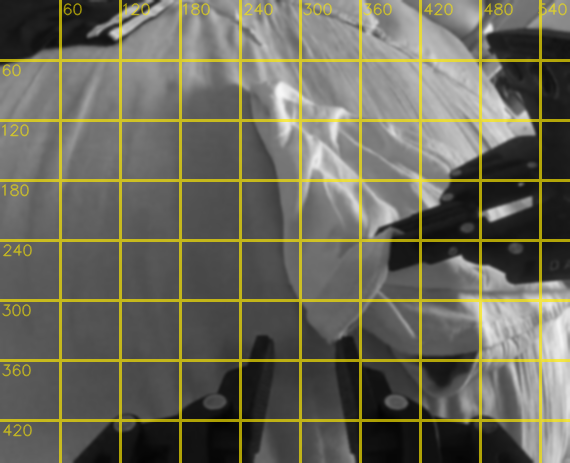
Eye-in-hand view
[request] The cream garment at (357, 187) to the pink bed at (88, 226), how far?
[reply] 15 cm
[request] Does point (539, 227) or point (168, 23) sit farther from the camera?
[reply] Point (168, 23)
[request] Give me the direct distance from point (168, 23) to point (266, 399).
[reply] 30 cm
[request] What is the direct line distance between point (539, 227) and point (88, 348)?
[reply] 18 cm
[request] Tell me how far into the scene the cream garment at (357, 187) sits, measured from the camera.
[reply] 18 cm
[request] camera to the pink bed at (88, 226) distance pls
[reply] 11 cm
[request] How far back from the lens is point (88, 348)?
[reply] 8 cm
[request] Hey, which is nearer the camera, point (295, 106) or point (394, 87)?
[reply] Point (295, 106)
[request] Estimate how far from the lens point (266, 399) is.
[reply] 9 cm
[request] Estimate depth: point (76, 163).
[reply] 12 cm
